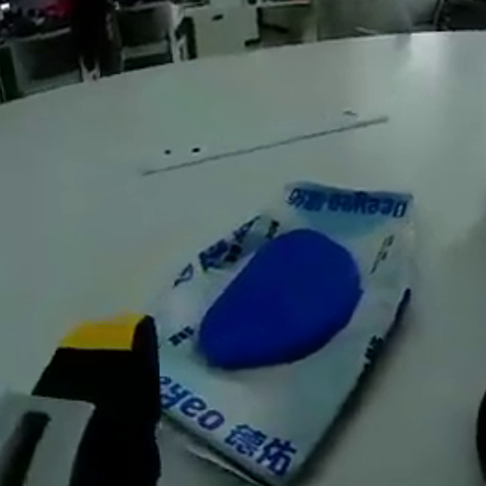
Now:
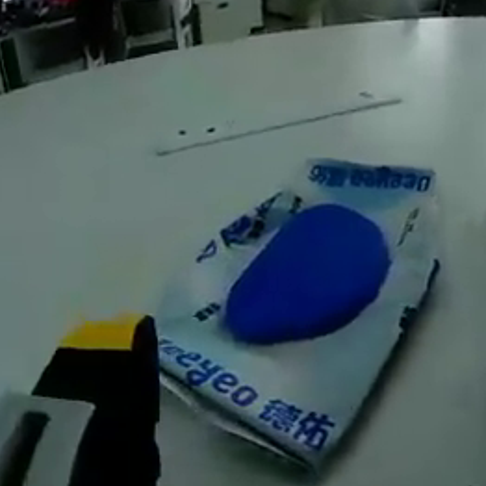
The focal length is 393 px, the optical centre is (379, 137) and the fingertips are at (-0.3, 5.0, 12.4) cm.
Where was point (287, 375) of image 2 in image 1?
[256, 401]
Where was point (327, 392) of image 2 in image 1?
[293, 418]
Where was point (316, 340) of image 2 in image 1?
[286, 366]
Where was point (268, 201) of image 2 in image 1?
[246, 225]
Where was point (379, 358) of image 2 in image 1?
[344, 388]
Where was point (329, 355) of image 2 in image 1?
[297, 381]
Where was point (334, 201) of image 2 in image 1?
[310, 226]
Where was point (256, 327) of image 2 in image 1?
[230, 352]
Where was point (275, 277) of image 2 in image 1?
[250, 302]
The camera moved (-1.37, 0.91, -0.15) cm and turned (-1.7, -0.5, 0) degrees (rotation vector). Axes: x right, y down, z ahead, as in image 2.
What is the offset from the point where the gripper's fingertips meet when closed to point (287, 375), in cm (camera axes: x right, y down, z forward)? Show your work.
In image 1: (256, 401)
Lens distortion: too large to triangulate
Estimated depth ≈ 14.2 cm
Right of the camera ≈ -3.9 cm
Down from the camera ≈ 10.2 cm
From the fingertips = (right, down, depth) - fingertips = (-3.9, 10.2, 14.2) - (-0.3, 5.0, 12.4) = (-3.6, 5.2, 1.8) cm
Between the fingers? no
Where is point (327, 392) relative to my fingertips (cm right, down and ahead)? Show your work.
In image 1: (293, 418)
Lens distortion: too large to triangulate
Estimated depth ≈ 13.5 cm
Right of the camera ≈ -2.1 cm
Down from the camera ≈ 10.4 cm
From the fingertips = (right, down, depth) - fingertips = (-2.1, 10.4, 13.5) - (-0.3, 5.0, 12.4) = (-1.8, 5.4, 1.1) cm
Between the fingers? no
